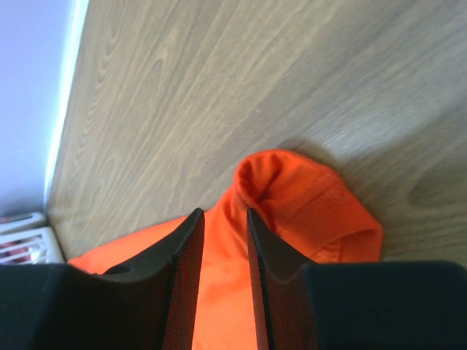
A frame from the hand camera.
Guess how far the cloth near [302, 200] is from the lens. 14.1 centimetres from the camera.
What direction, left or right, puts the gripper in line with the cloth? Right, that's it.
